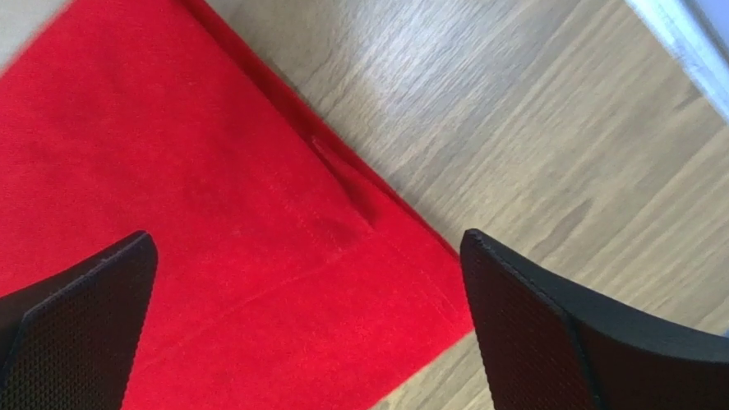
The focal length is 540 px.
Q1. If the gripper sweeps from the far right of the camera view to the far left, does it pass the metal strip near x=663, y=11 after or before passing its current position?
A1. before

Q2. Splitting the photo down the middle, which half would be safe to throw away if the metal strip near x=663, y=11 is needed, right or left?
A2. left

